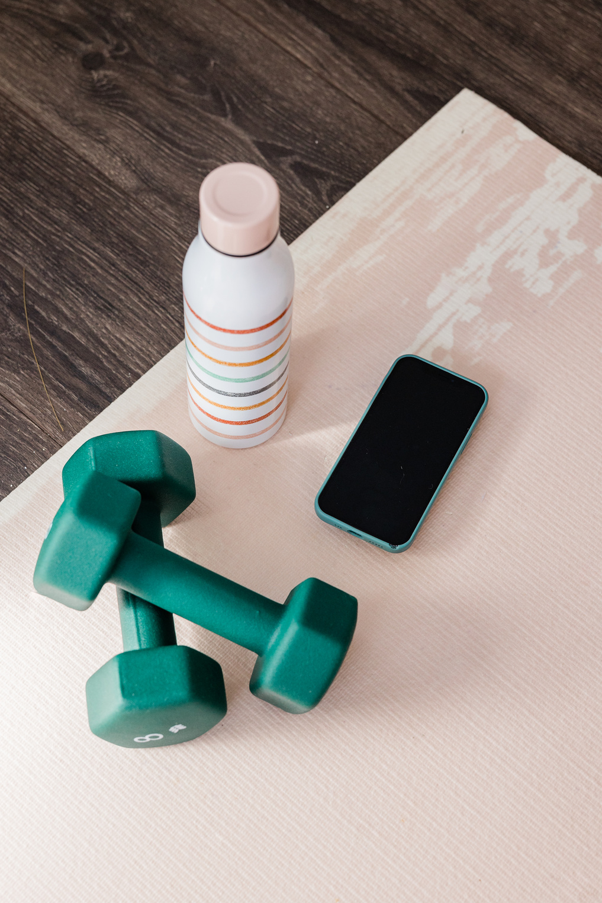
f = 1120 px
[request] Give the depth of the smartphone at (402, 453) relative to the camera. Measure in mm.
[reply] Approx. 848 mm.
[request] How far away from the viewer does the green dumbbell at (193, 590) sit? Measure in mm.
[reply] Approx. 736 mm.
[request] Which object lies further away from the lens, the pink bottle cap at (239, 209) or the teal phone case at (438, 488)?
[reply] The teal phone case.
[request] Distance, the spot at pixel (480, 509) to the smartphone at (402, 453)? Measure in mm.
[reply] Approx. 74 mm.
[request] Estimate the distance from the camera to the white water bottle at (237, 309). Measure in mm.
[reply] Approx. 714 mm.
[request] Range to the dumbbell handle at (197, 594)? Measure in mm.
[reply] Approx. 736 mm.
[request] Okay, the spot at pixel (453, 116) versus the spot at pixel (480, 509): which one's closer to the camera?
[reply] The spot at pixel (480, 509).
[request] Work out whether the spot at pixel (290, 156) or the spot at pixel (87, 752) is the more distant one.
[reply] The spot at pixel (290, 156).
